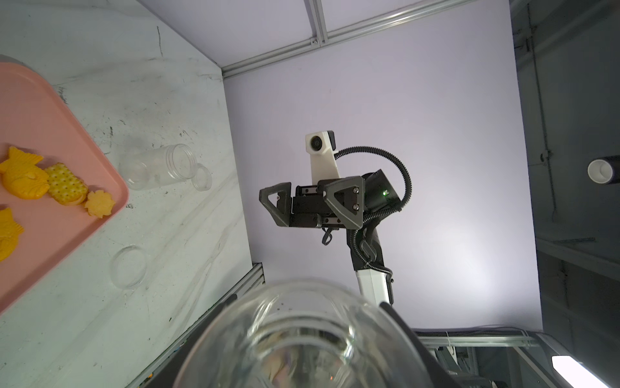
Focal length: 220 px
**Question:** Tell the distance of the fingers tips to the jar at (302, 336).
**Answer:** 1.9 cm.

